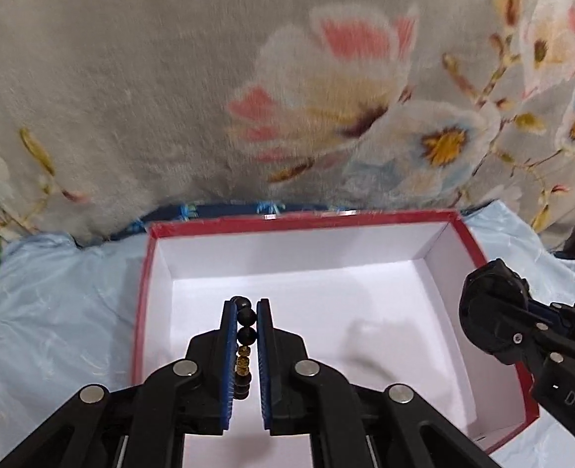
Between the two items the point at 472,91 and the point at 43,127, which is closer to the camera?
the point at 43,127

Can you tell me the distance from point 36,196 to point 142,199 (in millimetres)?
148

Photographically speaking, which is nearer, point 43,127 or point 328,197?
point 43,127

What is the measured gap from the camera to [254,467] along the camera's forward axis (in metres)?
0.206

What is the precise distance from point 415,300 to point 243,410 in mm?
229

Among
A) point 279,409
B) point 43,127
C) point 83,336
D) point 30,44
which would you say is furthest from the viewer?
point 83,336

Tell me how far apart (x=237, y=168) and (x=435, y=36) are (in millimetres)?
255

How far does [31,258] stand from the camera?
311mm

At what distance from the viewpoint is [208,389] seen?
69 mm

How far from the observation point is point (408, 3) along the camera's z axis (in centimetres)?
19.0

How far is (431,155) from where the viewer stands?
345 mm

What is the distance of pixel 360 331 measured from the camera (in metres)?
0.306

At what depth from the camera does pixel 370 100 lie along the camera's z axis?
276mm

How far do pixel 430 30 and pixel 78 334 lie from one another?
469 mm

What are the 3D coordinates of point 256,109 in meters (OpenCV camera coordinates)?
(-0.027, -0.116, 0.267)

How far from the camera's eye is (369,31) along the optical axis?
21.2 centimetres

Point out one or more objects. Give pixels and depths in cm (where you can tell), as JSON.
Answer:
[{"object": "red box", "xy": [458, 224], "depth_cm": 31.0}, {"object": "grey flowered blanket", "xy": [246, 56], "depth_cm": 22.0}, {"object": "black bead bracelet", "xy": [245, 339]}]

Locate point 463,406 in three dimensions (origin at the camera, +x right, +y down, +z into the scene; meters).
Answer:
(0.201, 0.187, 0.256)
